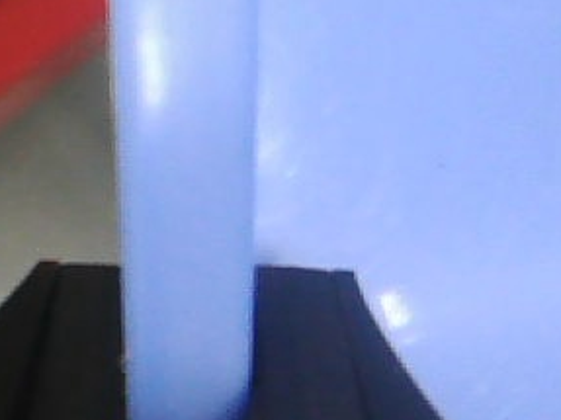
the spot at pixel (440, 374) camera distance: 261 millimetres.
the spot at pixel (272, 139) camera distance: 234 millimetres.
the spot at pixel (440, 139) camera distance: 237 millimetres.
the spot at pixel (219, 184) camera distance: 85 millimetres.
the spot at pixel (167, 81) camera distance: 81 millimetres.
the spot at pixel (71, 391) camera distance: 92 millimetres.
